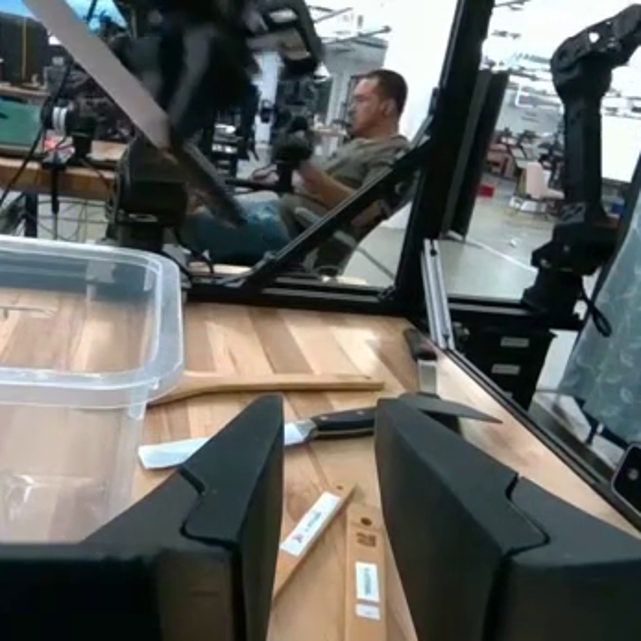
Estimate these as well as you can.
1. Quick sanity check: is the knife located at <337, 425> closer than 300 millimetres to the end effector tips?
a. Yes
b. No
b
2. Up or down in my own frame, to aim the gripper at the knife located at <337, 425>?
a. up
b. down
b
